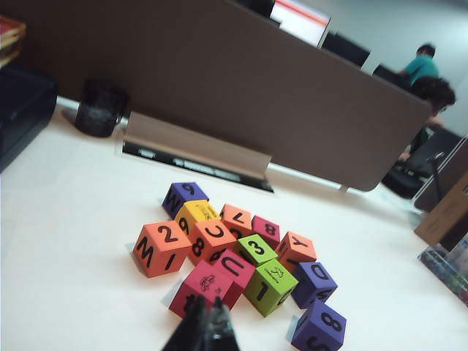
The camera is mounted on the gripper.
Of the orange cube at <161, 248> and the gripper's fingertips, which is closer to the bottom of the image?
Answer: the gripper's fingertips
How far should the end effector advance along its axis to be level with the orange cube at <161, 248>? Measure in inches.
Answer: approximately 10.2 in
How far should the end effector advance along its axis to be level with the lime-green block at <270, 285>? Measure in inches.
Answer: approximately 10.4 in
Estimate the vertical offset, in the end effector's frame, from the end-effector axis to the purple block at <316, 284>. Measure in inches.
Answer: 12.1 in down
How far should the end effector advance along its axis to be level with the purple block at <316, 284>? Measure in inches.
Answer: approximately 11.7 in
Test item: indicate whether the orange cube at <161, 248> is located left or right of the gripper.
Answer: left
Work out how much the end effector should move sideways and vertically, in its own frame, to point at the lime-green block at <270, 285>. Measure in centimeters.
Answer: 4.9 cm right; 27.6 cm down
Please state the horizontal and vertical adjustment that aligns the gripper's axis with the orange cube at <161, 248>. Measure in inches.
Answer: 3.6 in left; 8.1 in down
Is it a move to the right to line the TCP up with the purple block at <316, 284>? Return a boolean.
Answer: true
